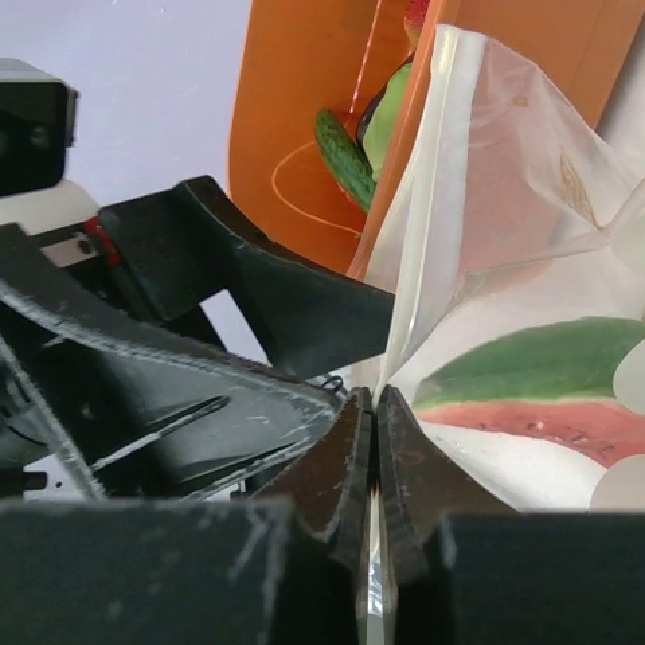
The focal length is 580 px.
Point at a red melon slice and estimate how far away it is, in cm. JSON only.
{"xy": [528, 386], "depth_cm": 18.9}
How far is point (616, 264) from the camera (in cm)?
20.7
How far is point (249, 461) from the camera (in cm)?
17.7
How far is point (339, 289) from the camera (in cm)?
23.7
